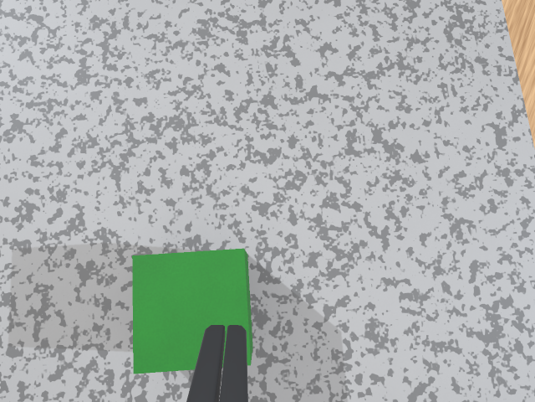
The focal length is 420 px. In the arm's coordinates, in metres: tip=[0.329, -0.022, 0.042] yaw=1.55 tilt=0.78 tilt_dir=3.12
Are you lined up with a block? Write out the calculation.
Block: at (186, 305)
Going straight down, the gripper lands at: (235, 316)
Error right in the image ≈ -0.018 m
Error up in the image ≈ 0.004 m
Image right, in the arm's axes = (cos(yaw), sin(yaw)) = (cos(1.55), sin(1.55)) = (0.021, 1.000)
Image up, in the arm's axes = (-sin(yaw), cos(yaw)) = (-1.000, 0.021)
Move = error right · image right + error up · image up = -0.018 · (0.021, 1.000) + 0.004 · (-1.000, 0.021) = (-0.004, -0.018) m
New position = tip + move = (0.329, -0.022) + (-0.004, -0.018) = (0.325, -0.040) m
Distance to move = √((-0.004)² + (-0.018)²) = 0.018 m
Lined up (within 0.02 m)? 0.018 < 0.02, so yes
